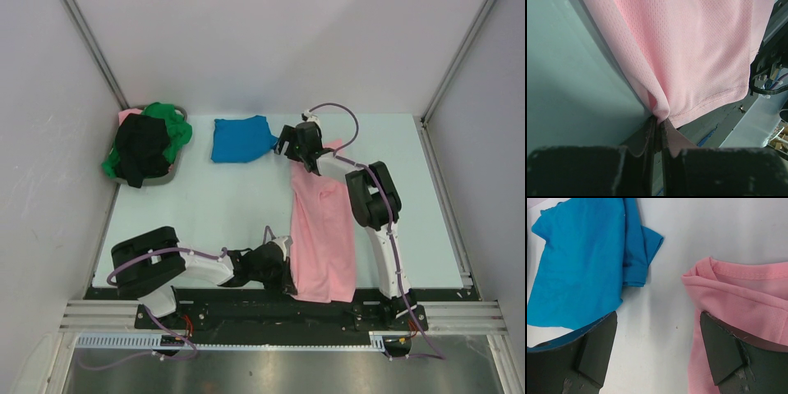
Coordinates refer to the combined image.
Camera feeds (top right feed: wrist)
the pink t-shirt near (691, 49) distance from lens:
5.2 inches.
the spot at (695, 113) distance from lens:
6.5 inches.
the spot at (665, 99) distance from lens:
4.9 inches.
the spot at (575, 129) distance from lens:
3.7 inches.
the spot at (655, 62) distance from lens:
4.5 inches.
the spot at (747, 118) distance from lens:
12.4 inches.
